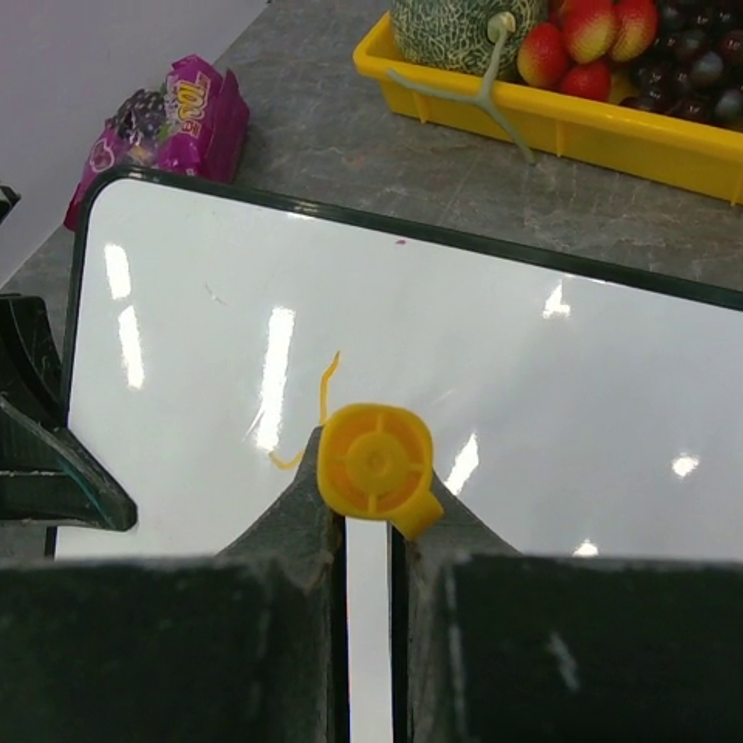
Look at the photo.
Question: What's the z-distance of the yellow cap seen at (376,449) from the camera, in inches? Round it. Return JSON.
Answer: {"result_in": 3}

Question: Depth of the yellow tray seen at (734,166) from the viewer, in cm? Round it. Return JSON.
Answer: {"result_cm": 37}

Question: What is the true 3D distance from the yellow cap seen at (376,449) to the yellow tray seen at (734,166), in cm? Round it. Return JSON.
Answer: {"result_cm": 38}

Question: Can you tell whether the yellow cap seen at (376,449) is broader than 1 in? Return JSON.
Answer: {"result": false}

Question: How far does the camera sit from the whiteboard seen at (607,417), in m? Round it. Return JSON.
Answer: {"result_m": 0.19}

